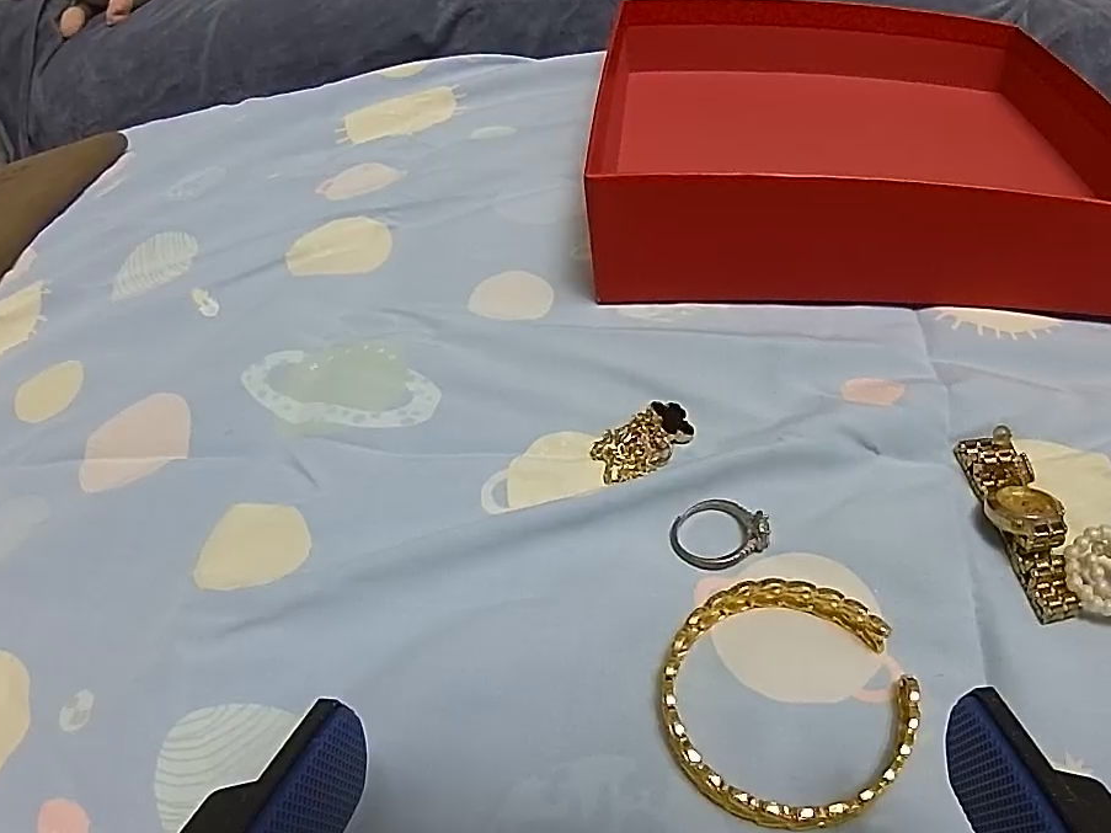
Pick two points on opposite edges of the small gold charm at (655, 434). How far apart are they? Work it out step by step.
True size ≈ 2.8 cm
Opposite edges: (604, 468), (686, 415)
Size in pixels = sqrt((686 - 604)^2 + (468 - 415)^2) = 98 px
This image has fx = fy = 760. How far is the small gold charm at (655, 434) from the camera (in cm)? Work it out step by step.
Depth = focal length * true size / size in pixels = 760 * 2.8 / 98 = 21.7 cm
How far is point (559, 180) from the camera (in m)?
0.31
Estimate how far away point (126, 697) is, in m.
0.15
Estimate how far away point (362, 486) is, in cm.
20.0
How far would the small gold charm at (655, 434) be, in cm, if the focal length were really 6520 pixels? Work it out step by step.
Depth = focal length * true size / size in pixels = 6520 * 2.8 / 98 = 186.3 cm
